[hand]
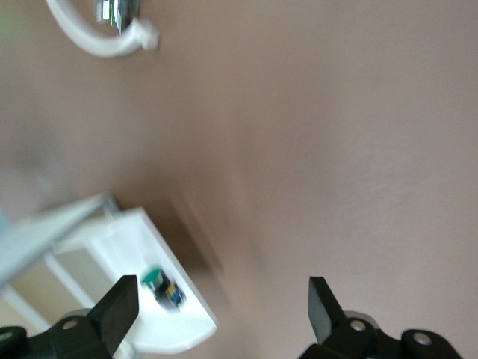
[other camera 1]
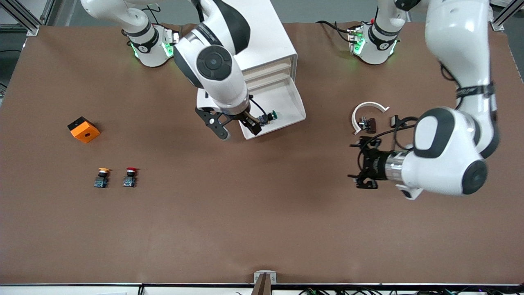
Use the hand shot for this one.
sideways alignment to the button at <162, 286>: 125 mm to the left.
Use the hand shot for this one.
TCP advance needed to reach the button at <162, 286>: 316 mm.
